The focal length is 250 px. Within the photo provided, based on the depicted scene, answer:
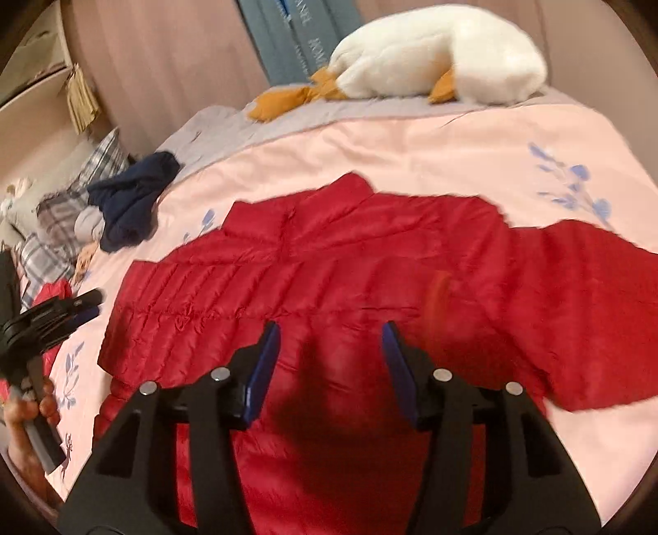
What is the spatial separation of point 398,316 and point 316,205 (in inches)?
6.21

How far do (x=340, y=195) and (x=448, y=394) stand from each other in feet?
0.74

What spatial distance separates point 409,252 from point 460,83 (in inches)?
14.00

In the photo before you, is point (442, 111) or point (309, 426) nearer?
point (309, 426)

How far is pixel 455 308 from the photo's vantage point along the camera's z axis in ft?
0.47

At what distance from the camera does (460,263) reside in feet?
0.54

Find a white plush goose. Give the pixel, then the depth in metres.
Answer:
[435, 57], 0.315 metres

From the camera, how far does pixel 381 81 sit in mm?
405

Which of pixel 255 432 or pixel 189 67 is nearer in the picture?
pixel 255 432

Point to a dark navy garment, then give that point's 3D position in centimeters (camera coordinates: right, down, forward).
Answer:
(131, 197), at (-45.6, -14.9, 43.7)

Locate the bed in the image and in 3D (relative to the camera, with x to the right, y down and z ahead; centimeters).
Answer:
(411, 136), at (12.2, -18.7, 32.9)

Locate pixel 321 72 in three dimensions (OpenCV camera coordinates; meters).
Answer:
(-0.023, -0.528, 0.557)

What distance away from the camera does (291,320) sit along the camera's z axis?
0.17m

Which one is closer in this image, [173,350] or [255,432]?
[255,432]

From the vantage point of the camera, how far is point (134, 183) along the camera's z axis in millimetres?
437

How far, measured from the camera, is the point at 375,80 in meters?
0.41

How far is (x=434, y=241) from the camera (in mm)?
184

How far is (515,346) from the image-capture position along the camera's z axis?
0.368ft

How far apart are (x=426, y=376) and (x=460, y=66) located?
45.0cm

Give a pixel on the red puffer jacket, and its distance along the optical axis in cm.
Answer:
(329, 268), 20.0 cm

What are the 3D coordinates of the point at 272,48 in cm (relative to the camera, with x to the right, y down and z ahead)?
(-23.4, -88.4, 74.4)

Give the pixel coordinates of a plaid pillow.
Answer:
(57, 230)
